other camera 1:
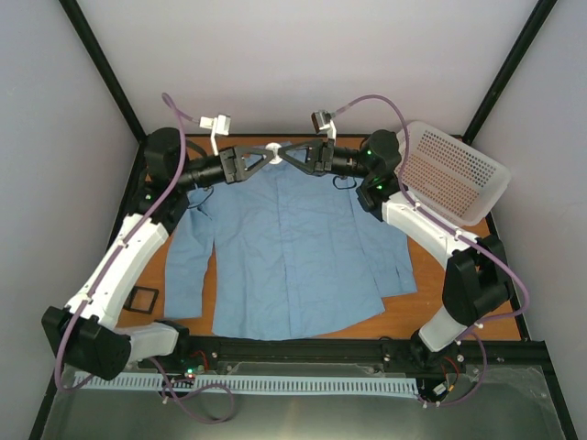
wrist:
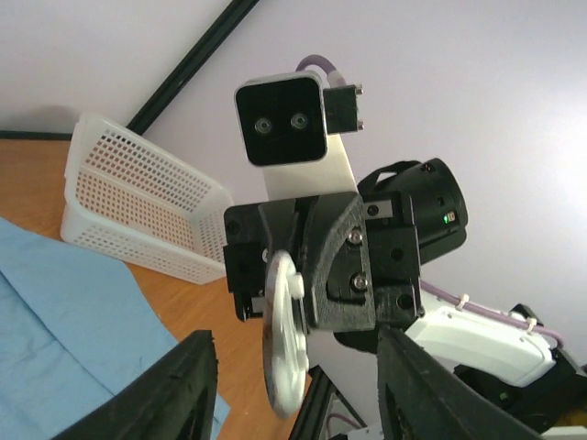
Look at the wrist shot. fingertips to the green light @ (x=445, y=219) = 19.0 cm
